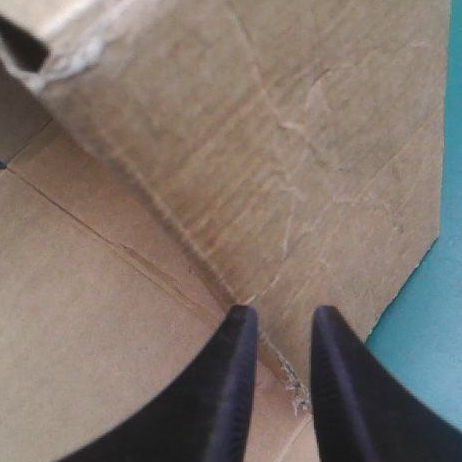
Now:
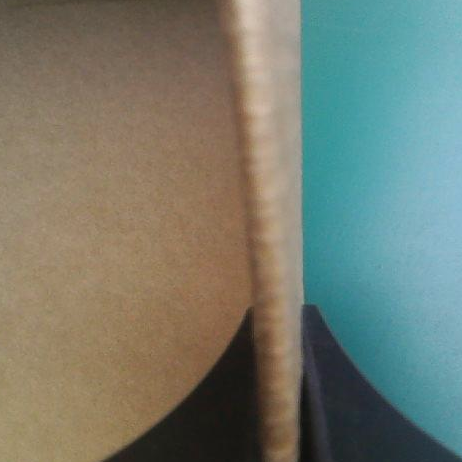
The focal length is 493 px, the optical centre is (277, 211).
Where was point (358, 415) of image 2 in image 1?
on the gripper
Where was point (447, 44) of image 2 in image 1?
out of view
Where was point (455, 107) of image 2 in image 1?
out of view
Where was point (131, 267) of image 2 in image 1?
out of view
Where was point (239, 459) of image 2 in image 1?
on the gripper
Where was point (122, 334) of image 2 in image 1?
out of view
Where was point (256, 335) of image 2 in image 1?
on the gripper
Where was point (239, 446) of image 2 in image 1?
on the gripper
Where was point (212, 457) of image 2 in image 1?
on the gripper
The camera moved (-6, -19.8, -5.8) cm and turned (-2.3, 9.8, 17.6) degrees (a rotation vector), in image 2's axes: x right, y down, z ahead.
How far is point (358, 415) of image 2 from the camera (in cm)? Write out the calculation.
Same point in image 1: it moves with the camera, so can't triangulate
Depth ≈ 7.4 cm
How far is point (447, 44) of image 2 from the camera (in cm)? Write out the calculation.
Same point in image 1: out of view, so can't triangulate
Depth ≈ 40.2 cm
